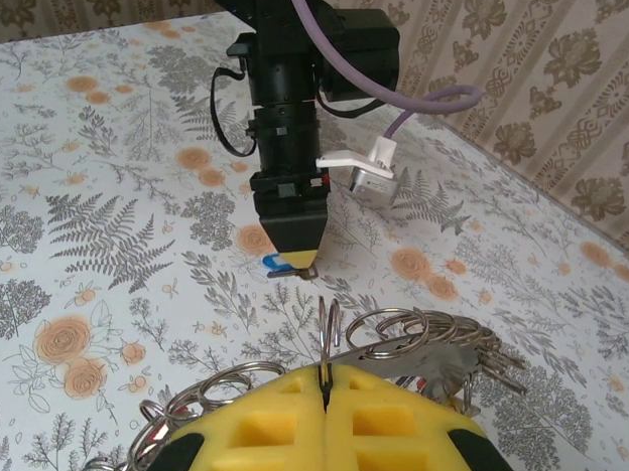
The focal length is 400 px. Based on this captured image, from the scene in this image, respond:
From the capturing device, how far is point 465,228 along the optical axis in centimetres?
49.4

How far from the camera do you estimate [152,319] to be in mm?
349

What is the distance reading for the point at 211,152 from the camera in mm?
503

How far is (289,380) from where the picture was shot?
8.2 cm

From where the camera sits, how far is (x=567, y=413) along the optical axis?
0.359 m

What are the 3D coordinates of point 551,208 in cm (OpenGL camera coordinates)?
(33.8, 3.8, -55.2)

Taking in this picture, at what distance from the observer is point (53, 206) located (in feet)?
1.339

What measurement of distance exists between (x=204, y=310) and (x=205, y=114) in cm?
30.9

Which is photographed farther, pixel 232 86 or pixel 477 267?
pixel 232 86

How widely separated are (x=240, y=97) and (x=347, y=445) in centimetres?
59.5

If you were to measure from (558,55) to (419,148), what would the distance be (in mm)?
213

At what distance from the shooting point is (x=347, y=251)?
0.438 meters

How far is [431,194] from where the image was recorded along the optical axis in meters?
0.525

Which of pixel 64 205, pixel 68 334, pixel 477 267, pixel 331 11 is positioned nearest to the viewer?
pixel 331 11

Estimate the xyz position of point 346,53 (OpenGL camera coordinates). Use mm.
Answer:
(24, 138, -296)

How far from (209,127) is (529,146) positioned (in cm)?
47.4

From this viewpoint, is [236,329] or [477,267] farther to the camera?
[477,267]

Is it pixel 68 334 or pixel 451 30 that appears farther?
pixel 451 30

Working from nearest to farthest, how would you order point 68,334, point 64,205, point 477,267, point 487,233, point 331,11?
point 331,11 < point 68,334 < point 64,205 < point 477,267 < point 487,233

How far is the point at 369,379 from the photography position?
82mm

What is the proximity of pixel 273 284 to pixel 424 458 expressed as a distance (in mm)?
342

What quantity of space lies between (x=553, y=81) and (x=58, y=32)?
2.631 ft

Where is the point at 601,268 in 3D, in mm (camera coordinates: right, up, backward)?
(365, -42, -491)
